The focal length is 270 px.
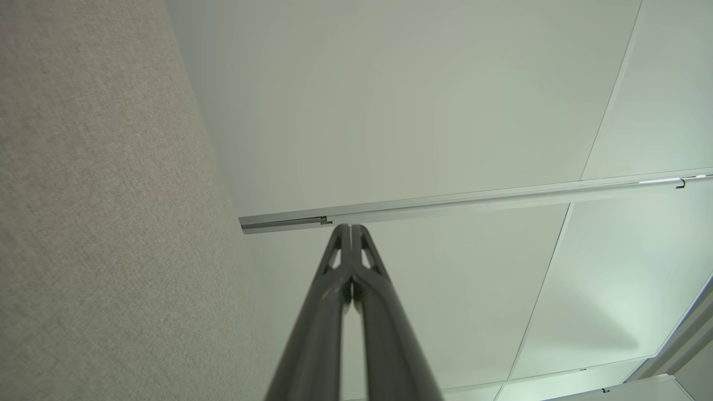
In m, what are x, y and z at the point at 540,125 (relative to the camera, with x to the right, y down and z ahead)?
(0.475, -0.225, 0.693)

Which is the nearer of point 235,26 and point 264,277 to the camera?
point 235,26

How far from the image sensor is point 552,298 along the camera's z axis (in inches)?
41.88

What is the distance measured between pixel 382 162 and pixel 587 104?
545mm

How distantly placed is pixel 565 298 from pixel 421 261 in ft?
2.196

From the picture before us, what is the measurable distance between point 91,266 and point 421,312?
1032 millimetres

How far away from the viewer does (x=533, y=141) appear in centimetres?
71.6

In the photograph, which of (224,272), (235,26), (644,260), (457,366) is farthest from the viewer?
(457,366)

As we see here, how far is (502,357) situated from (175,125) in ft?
5.006

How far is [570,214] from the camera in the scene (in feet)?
2.791

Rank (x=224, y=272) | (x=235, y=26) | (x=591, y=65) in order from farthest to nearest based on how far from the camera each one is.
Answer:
(x=591, y=65) > (x=235, y=26) > (x=224, y=272)

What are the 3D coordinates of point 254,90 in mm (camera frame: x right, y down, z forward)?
(-225, -269, 598)

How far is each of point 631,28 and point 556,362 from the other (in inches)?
56.21

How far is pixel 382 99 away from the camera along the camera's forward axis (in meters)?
0.632

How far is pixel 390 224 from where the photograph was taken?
2.713 ft

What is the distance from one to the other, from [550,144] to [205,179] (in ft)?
2.702

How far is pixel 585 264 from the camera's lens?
97.8 cm

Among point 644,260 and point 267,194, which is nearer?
point 267,194

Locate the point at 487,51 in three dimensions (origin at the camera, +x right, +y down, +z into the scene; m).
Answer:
(0.290, -0.357, 0.594)

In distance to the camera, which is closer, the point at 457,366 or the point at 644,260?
the point at 644,260

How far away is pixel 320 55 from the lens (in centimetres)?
57.6

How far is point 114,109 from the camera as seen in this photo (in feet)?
0.653

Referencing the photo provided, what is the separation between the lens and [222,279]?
1.116 ft
